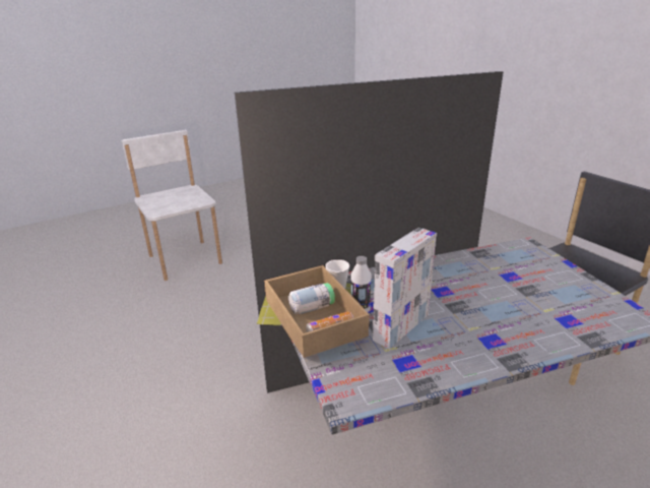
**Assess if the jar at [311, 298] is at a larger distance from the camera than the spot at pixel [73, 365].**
no

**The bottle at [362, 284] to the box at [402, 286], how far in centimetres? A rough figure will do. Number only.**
18

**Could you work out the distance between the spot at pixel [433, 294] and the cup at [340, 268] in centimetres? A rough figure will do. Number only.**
31

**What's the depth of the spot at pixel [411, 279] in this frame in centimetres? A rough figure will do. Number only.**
126

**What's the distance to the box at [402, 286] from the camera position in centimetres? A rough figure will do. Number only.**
123

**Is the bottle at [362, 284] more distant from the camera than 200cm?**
no

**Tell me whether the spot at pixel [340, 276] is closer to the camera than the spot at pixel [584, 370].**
yes

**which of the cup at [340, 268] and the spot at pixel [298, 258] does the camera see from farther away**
spot at pixel [298, 258]

